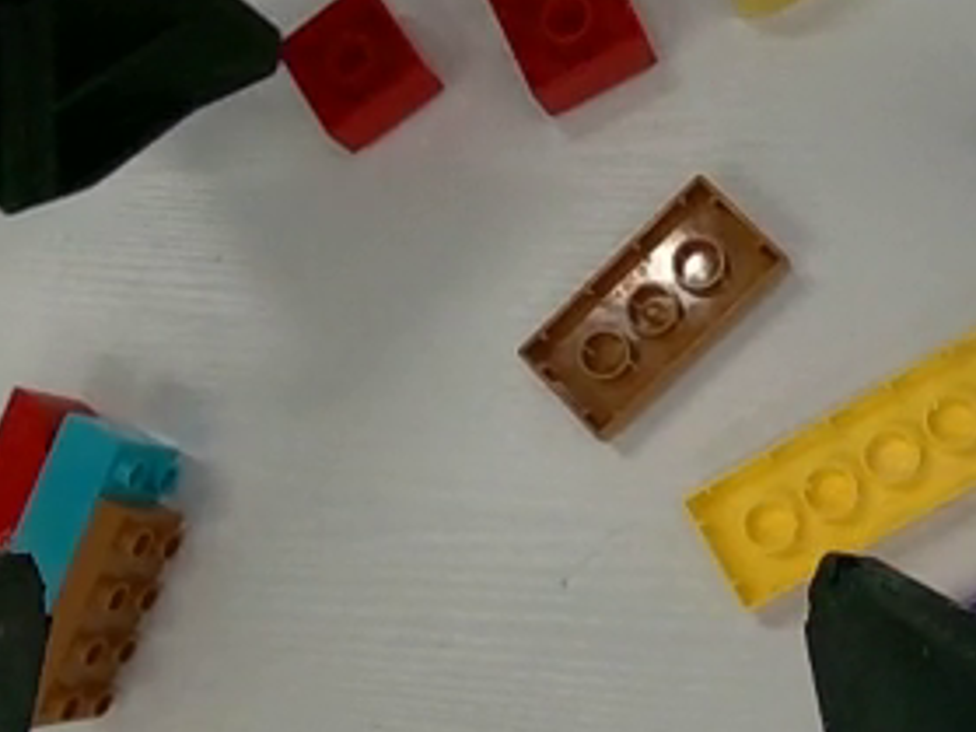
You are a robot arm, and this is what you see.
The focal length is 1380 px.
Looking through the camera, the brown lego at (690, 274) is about 13 inches away.
